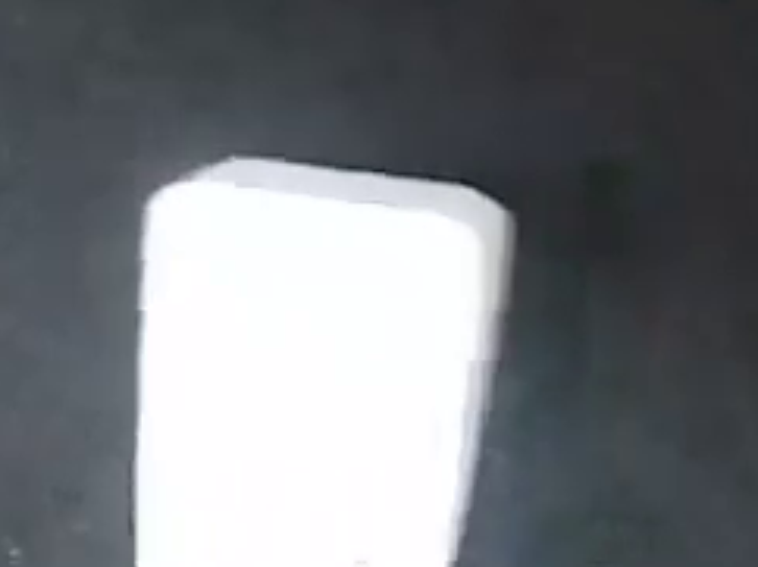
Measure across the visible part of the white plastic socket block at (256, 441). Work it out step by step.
Real span: about 3.3 cm
Edge pixels: (138, 427), (470, 468)
Span in pixels = sqrt((470 - 138)^2 + (468 - 427)^2) = 335 px
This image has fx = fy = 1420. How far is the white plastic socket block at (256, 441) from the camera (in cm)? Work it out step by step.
Depth = focal length * real span / span in pixels = 1420 * 3.3 / 335 = 14.0 cm
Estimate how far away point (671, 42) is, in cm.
13.5
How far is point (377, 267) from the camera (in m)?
0.124
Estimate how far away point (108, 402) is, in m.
0.162
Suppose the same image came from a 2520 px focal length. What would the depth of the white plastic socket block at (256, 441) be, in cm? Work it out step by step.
Depth = focal length * real span / span in pixels = 2520 * 3.3 / 335 = 24.8 cm
